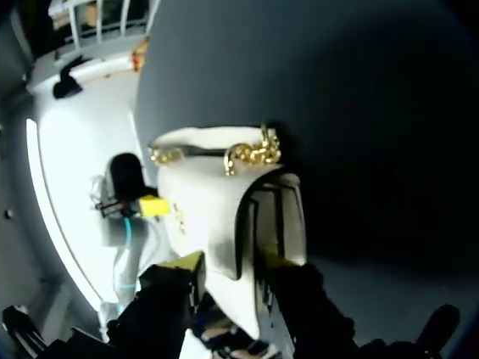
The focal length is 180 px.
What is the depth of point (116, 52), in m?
2.035
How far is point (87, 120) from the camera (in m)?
1.912
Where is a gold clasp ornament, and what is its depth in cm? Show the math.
Location: (264, 154)
Edges: (224, 156), (278, 141)
Size in the image = √((278 - 224)² + (156 - 141)²) = 56 px
Actual size ≈ 3.3 cm
Distance from the camera = focal length × actual size / size in the image = 180 × 3.3 / 56 = 10.6 cm
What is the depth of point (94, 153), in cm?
200.4
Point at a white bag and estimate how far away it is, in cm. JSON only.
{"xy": [208, 201], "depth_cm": 10.7}
